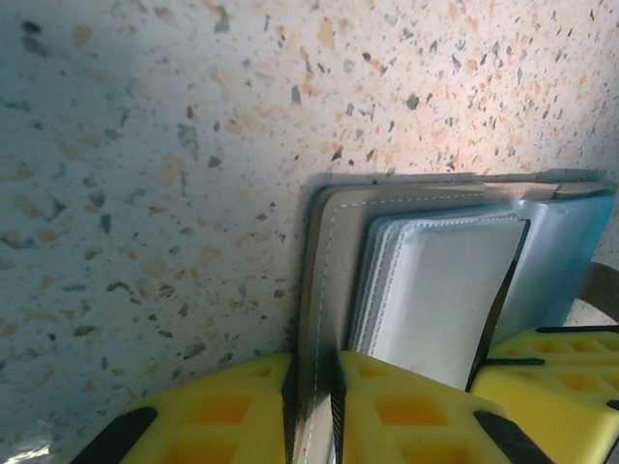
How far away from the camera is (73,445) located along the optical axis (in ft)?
0.218

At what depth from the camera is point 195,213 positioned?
6.4 cm

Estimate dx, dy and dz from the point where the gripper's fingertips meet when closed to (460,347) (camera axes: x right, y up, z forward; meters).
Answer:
(0.046, -0.002, 0.025)

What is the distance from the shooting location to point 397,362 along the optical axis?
0.100 m

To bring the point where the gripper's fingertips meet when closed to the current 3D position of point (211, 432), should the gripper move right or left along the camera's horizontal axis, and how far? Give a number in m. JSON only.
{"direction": "left", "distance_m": 0.016}

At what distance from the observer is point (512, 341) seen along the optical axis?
14.3 cm

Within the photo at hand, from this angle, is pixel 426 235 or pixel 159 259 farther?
pixel 426 235

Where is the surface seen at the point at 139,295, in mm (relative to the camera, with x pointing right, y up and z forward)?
(-29, -11, 64)

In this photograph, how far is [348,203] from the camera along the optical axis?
78 mm

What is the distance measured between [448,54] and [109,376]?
96 mm

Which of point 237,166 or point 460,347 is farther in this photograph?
point 460,347

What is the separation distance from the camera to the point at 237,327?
7.8 cm

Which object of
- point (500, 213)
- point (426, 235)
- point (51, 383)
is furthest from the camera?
point (500, 213)

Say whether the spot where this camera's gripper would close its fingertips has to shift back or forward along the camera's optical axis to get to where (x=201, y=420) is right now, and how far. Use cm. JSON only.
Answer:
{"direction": "back", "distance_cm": 2.8}

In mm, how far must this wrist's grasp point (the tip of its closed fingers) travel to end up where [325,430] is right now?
20

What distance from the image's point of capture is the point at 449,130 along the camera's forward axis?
3.72 inches

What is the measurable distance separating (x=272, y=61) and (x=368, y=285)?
51 mm

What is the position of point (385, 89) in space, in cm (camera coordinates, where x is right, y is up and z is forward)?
(1.6, 3.0, 7.8)

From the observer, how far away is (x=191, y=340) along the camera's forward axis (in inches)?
2.88

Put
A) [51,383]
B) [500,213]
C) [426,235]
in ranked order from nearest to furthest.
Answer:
[51,383] → [426,235] → [500,213]

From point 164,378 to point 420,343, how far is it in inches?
2.58

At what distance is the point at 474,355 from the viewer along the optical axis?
12.6 cm

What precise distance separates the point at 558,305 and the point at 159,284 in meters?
0.176

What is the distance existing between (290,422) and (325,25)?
0.082 m

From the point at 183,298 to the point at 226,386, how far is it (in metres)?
0.019

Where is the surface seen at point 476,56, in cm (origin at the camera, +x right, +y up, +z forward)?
(4.0, 4.2, 9.0)
